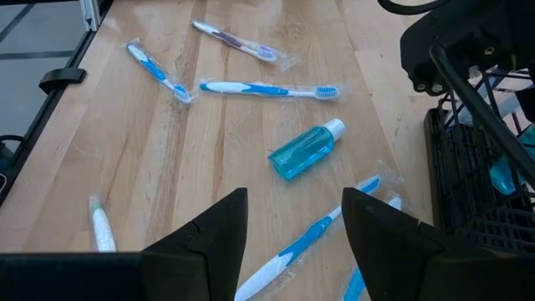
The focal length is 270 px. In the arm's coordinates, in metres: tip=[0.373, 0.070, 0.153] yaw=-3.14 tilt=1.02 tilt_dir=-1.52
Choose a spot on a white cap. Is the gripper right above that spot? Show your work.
White cap: at (335, 125)
Where the gripper would land: (295, 281)
Error right in the image ≈ 0.052 m
Error up in the image ≈ 0.151 m
Image right, in the arm's axes = (cos(yaw), sin(yaw)) = (cos(-3.14), sin(-3.14)) = (-1.000, -0.002)
Image up, in the arm's axes = (-sin(yaw), cos(yaw)) = (0.002, -1.000)
Move = error right × image right + error up × image up = 0.052 × (-1.000, -0.002) + 0.151 × (0.002, -1.000) = (-0.052, -0.151) m
New position = tip + move = (0.373, 0.070) + (-0.052, -0.151) = (0.321, -0.081) m
Length of the move = √((-0.052)² + (-0.151)²) = 0.160 m
Lined up (within 0.02 m)? 0.160 ≥ 0.02, so no
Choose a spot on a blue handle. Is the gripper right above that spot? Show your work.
Blue handle: at (314, 232)
Where the gripper would land: (295, 281)
Error right in the image ≈ 0.020 m
Error up in the image ≈ 0.040 m
Image right, in the arm's axes = (cos(yaw), sin(yaw)) = (cos(-3.14), sin(-3.14)) = (-1.000, -0.002)
Image up, in the arm's axes = (-sin(yaw), cos(yaw)) = (0.002, -1.000)
Move = error right × image right + error up × image up = 0.020 × (-1.000, -0.002) + 0.040 × (0.002, -1.000) = (-0.020, -0.040) m
New position = tip + move = (0.373, 0.070) + (-0.020, -0.040) = (0.353, 0.030) m
Length of the move = √((-0.020)² + (-0.040)²) = 0.045 m
Lined up (within 0.02 m)? 0.045 ≥ 0.02, so no
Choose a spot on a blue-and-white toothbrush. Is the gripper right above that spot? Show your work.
Blue-and-white toothbrush: at (140, 53)
Where the gripper would land: (295, 281)
Error right in the image ≈ -0.216 m
Error up in the image ≈ 0.310 m
Image right, in the arm's axes = (cos(yaw), sin(yaw)) = (cos(-3.14), sin(-3.14)) = (-1.000, -0.002)
Image up, in the arm's axes = (-sin(yaw), cos(yaw)) = (0.002, -1.000)
Move = error right × image right + error up × image up = -0.216 × (-1.000, -0.002) + 0.310 × (0.002, -1.000) = (0.217, -0.310) m
New position = tip + move = (0.373, 0.070) + (0.217, -0.310) = (0.590, -0.240) m
Length of the move = √(0.217² + (-0.310)²) = 0.378 m
Lined up (within 0.02 m)? 0.378 ≥ 0.02, so no
